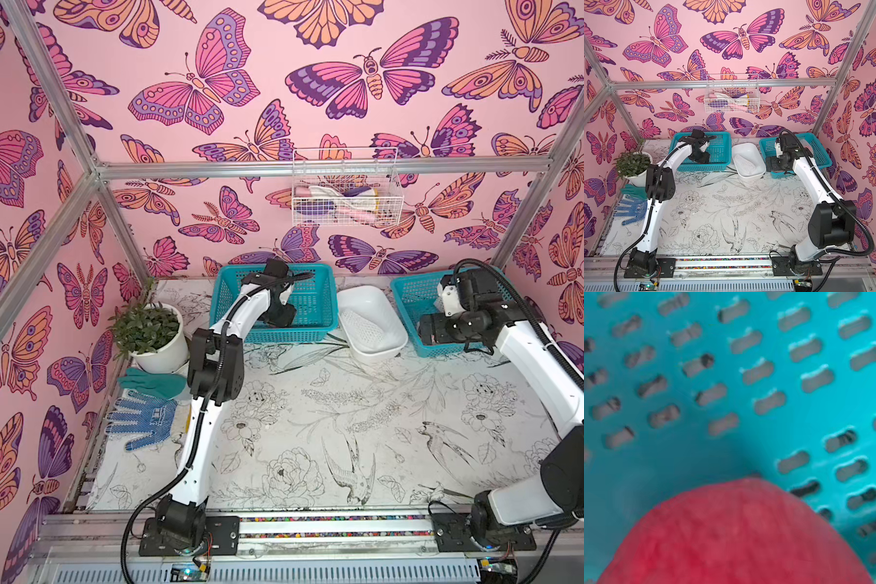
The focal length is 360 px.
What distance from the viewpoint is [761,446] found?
0.109 m

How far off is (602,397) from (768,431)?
50mm

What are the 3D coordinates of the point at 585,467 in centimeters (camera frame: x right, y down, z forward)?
(-4.4, 0.8, 11.0)

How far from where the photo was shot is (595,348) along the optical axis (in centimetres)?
10.5

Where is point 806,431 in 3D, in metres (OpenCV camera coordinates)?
(0.023, -0.002, 0.108)

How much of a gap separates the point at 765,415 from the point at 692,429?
22 mm

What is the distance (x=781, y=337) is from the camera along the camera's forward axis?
0.104m

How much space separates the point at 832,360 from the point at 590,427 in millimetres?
74

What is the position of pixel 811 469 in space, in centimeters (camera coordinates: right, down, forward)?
(2.4, 0.9, 10.9)

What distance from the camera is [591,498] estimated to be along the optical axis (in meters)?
0.111

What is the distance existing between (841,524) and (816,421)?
0.031 metres

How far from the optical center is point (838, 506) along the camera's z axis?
0.362 feet

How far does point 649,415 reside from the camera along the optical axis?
0.108 m

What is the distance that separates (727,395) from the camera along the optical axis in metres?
0.107

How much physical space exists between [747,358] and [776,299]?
18 mm

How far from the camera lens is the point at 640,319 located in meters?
0.104

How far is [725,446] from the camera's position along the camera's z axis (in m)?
0.109
